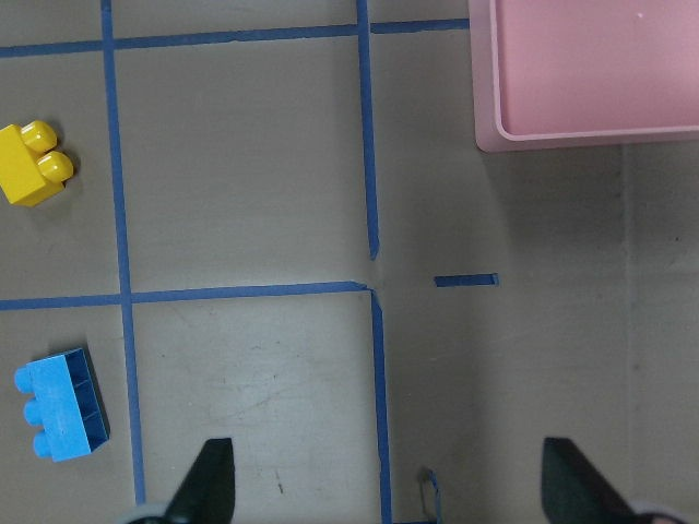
Question for the scene: gripper goes 0.2 m ahead in its facing direction — is the blue block still beyond it? yep
Operator question: is the blue block to the gripper's left in this view? yep
